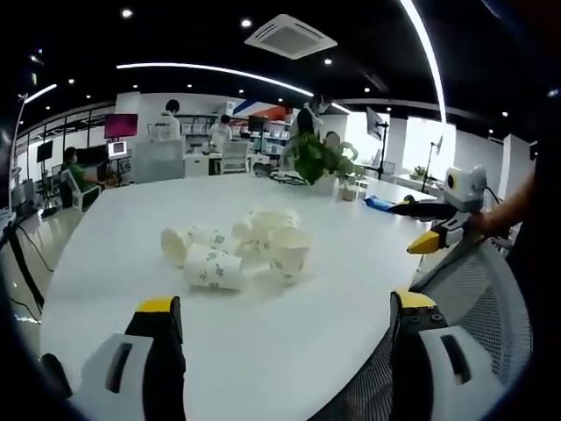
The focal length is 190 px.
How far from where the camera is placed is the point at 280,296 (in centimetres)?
27.4

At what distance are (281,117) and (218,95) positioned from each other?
2.559 m

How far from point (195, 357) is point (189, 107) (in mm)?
5529

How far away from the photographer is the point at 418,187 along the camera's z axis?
271.1cm

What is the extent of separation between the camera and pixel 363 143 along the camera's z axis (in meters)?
5.231

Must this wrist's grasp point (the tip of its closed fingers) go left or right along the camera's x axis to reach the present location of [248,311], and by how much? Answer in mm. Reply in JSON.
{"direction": "left", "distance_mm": 50}

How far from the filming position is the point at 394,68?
2435mm

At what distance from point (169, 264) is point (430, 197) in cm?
192.6

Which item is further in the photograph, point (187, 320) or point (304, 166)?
point (304, 166)

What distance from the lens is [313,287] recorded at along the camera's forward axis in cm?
29.9

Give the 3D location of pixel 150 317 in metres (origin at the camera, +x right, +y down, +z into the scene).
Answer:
(-0.067, 0.054, 0.062)

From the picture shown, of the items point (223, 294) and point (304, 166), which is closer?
point (223, 294)

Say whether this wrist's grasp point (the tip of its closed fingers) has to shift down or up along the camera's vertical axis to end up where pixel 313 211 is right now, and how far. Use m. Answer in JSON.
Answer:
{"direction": "up", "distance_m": 0.042}

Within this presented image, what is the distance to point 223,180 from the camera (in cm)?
104.3

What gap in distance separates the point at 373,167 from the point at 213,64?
11.834 feet

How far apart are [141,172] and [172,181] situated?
0.558 m

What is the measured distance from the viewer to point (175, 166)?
136.1cm

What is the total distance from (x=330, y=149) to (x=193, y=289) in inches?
30.72

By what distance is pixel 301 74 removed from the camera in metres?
3.724

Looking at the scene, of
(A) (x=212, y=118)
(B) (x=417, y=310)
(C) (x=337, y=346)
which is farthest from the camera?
(A) (x=212, y=118)

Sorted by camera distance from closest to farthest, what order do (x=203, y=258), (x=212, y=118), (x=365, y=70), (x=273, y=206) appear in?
1. (x=203, y=258)
2. (x=273, y=206)
3. (x=365, y=70)
4. (x=212, y=118)

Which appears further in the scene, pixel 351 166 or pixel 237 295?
pixel 351 166

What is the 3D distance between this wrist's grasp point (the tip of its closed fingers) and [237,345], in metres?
0.141

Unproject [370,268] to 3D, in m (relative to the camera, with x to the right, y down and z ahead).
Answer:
(0.184, 0.127, 0.353)

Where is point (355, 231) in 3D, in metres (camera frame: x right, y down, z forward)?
(0.216, 0.066, 0.535)

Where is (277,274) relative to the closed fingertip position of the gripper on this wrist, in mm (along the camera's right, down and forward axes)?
(-10, 58, 169)

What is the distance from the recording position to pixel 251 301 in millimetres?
256
